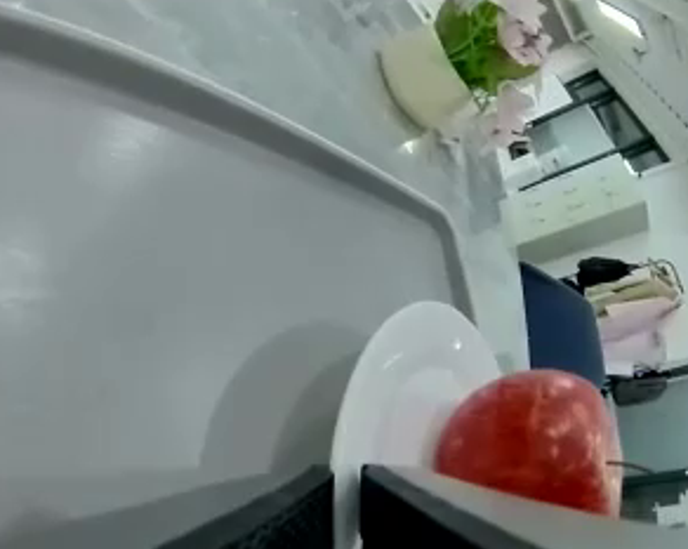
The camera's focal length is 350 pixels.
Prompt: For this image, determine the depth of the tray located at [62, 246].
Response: 0.10 m

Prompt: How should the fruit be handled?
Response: Grip it gently to avoid bruising.

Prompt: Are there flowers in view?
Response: Yes, pale pink ones.

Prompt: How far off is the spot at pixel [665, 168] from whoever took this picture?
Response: 3.46 m

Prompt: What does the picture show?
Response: A tilted close-up view of a gripper holding the edge of a white plate with a red apple beside it, over a grey tray on a table, with a room in the background.

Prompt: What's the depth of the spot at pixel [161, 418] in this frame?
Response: 0.11 m

